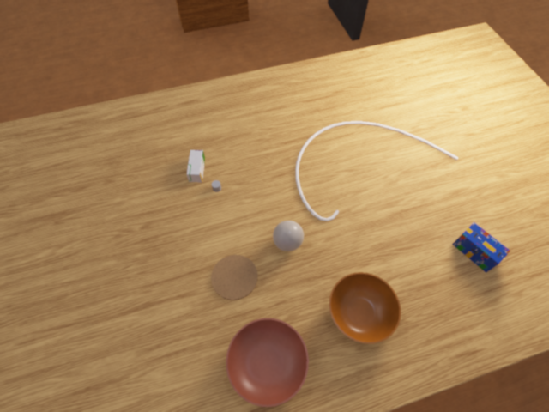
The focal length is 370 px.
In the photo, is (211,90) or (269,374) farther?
(211,90)

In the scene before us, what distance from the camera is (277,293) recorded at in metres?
0.717

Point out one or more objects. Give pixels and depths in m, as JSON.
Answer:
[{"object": "ball", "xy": [288, 236], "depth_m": 0.714}, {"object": "box", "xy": [481, 247], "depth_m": 0.716}, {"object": "bowl", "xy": [267, 362], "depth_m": 0.651}]

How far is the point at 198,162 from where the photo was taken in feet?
2.745

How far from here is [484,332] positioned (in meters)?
0.683

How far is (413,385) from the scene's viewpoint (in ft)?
2.092

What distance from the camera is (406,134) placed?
3.008ft

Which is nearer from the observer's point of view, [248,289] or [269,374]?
[269,374]

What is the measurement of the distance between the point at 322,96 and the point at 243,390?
0.730 m

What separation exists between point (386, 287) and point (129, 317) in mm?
485

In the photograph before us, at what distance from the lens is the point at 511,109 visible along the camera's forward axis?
3.181 ft

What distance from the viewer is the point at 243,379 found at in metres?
0.631

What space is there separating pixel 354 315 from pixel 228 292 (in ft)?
0.799

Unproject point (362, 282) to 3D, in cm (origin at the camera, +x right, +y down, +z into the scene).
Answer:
(16.9, 14.7, 70.8)

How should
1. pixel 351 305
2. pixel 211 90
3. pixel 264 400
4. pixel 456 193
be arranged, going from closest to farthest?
pixel 264 400
pixel 351 305
pixel 456 193
pixel 211 90

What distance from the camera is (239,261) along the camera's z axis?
0.746m

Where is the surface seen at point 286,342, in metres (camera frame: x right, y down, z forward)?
(0.021, 0.245, 0.664)

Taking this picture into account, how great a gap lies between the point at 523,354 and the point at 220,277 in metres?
0.574
